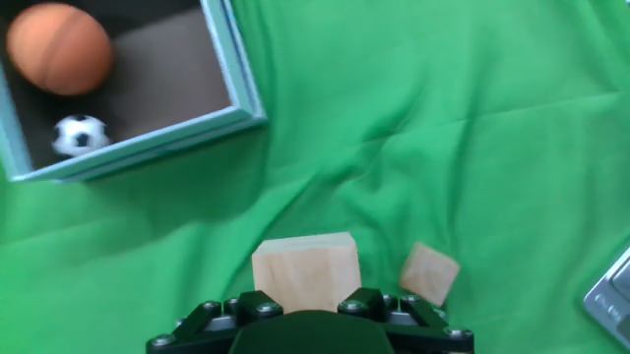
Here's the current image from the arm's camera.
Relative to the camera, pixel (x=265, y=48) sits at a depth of 0.337m.
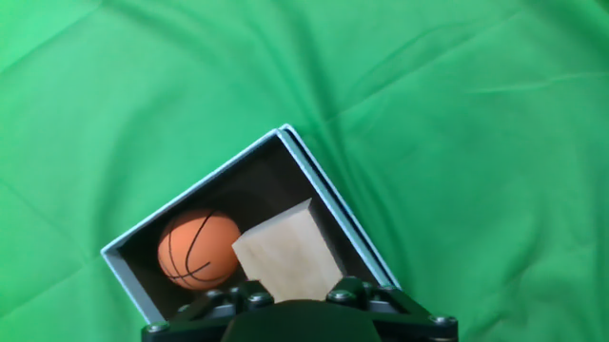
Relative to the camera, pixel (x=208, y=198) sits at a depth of 0.355m.
